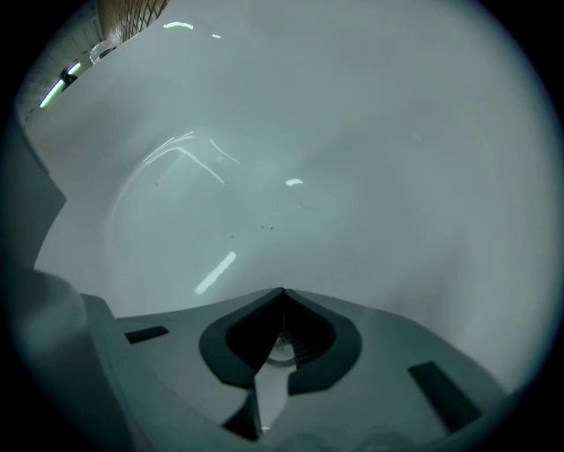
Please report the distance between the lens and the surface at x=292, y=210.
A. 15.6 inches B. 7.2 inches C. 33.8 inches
B

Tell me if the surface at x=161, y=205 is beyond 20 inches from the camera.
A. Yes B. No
B

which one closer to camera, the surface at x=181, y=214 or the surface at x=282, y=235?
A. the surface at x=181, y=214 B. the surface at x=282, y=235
B

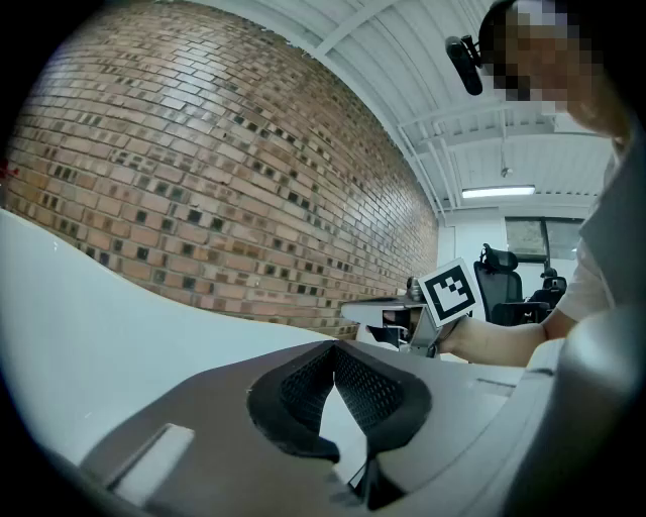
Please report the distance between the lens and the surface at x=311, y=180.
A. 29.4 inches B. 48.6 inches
A

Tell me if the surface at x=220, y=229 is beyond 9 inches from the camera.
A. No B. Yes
B

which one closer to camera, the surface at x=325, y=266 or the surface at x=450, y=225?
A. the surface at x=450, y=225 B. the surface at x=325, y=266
B

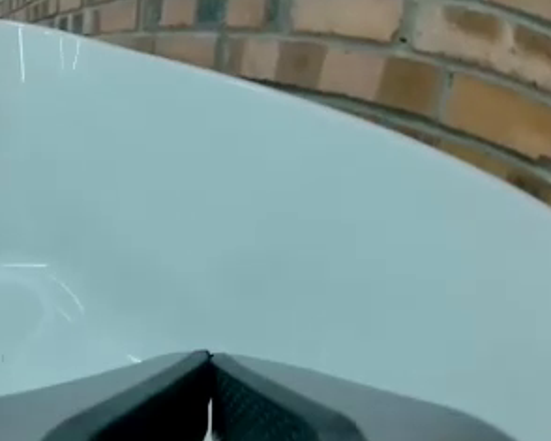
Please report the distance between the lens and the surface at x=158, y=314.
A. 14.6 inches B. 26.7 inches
A

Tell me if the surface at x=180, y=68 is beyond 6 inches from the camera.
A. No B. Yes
B

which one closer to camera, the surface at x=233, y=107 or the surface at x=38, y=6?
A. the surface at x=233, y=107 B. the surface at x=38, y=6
A

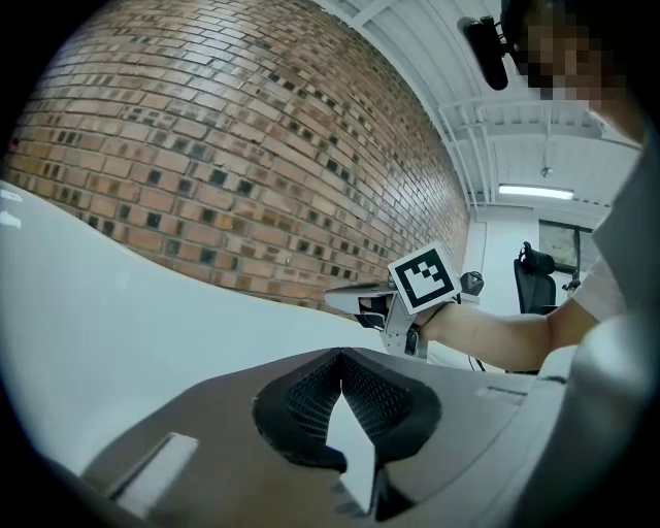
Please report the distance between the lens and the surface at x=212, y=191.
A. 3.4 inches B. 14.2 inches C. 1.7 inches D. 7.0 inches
B

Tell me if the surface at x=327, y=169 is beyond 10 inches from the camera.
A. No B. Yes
B

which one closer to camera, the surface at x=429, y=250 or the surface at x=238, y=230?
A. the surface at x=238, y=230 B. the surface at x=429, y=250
B

